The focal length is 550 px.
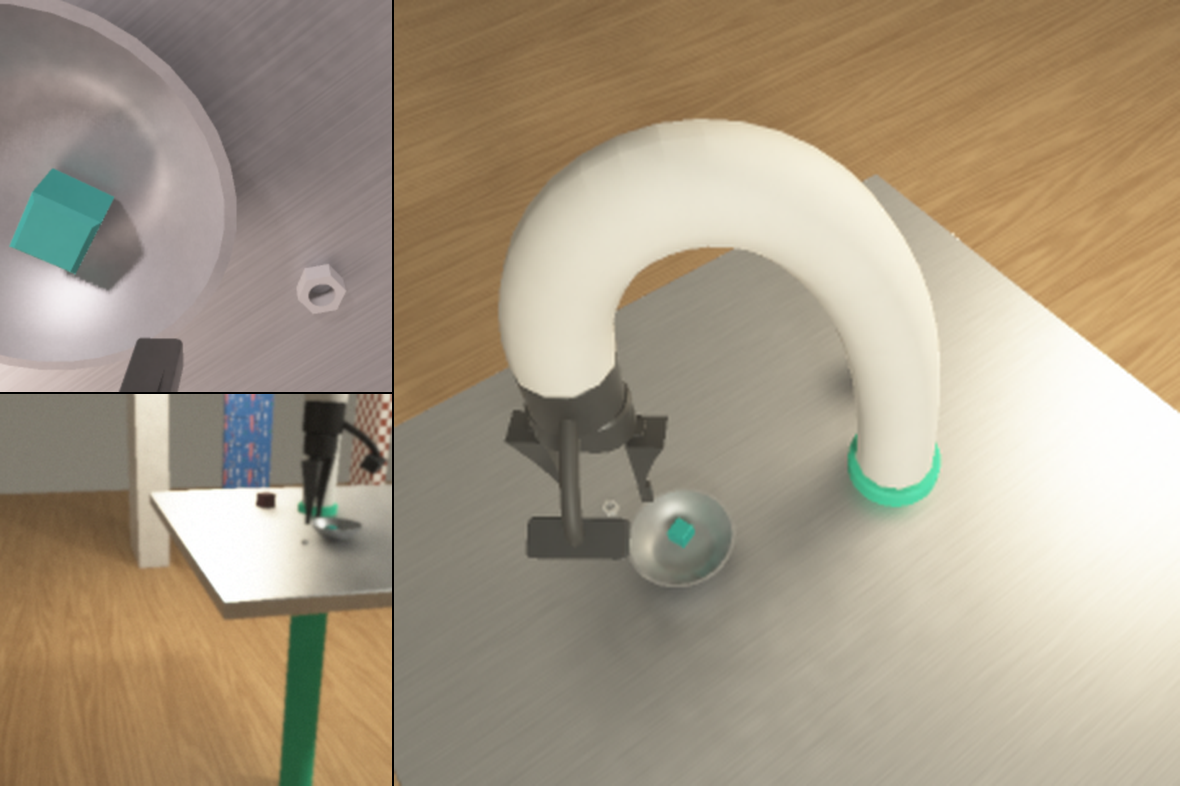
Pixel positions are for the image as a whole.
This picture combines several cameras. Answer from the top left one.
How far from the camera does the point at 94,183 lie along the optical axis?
0.156 m

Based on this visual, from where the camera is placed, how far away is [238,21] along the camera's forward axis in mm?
137

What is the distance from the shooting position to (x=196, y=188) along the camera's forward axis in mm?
142

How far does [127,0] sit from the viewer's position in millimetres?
138

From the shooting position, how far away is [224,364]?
0.186 meters

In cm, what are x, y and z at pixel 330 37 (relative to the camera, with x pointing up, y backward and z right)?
(4.0, -13.6, 3.4)

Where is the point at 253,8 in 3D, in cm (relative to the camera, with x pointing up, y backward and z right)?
(4.6, -13.5, 1.4)

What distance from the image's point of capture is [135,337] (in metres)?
0.152

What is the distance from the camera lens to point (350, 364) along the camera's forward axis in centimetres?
18.2

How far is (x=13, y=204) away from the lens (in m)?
0.161

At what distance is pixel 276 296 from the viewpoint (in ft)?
0.564

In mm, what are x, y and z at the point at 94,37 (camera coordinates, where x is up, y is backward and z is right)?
(34, -122, -21)
